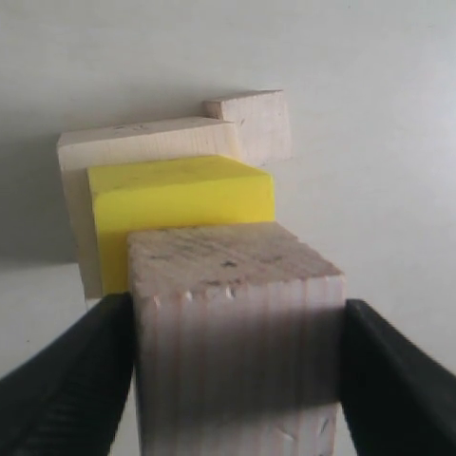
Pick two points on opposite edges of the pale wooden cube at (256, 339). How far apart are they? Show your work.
Physical size ≈ 4.5 cm
Edge pixels: (138, 344), (338, 337)
Size in pixels = √((338 − 138)² + (344 − 337)²) = 200 px
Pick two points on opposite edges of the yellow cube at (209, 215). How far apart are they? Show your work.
Physical size ≈ 5.9 cm
Edge pixels: (96, 230), (274, 208)
Size in pixels = √((274 − 96)² + (230 − 208)²) = 179 px
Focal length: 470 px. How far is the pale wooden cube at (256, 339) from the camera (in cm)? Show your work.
Depth = focal length × physical size ÷ size in pixels = 470 × 4.5 ÷ 200 = 10.6 cm
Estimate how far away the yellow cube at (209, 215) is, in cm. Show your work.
Depth = focal length × physical size ÷ size in pixels = 470 × 5.9 ÷ 179 = 15.5 cm
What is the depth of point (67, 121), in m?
0.26
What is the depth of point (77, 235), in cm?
20.2
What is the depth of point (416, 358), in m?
0.09
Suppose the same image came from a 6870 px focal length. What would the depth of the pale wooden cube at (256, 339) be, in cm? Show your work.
Depth = focal length × physical size ÷ size in pixels = 6870 × 4.5 ÷ 200 = 154.6 cm
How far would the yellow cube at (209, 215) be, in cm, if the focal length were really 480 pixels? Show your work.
Depth = focal length × physical size ÷ size in pixels = 480 × 5.9 ÷ 179 = 15.8 cm
